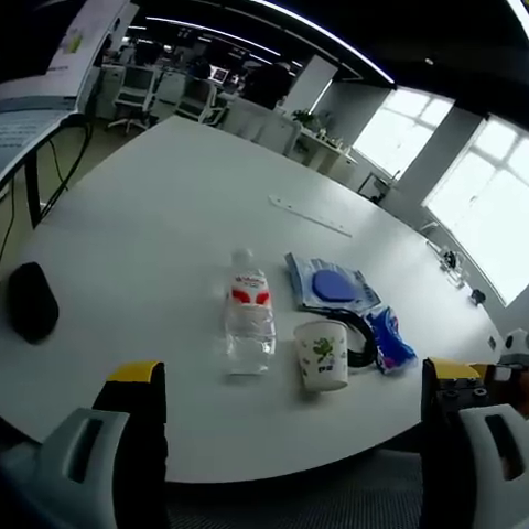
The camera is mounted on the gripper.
Range to the blue mouse seen at [333, 285]? Roughly is fine.
Around 45 centimetres
Range to the long pale ruler seen at [309, 216]? Roughly is fine.
Around 67 centimetres
Range to the paper cup seen at [323, 352]? Roughly is fine.
Around 26 centimetres
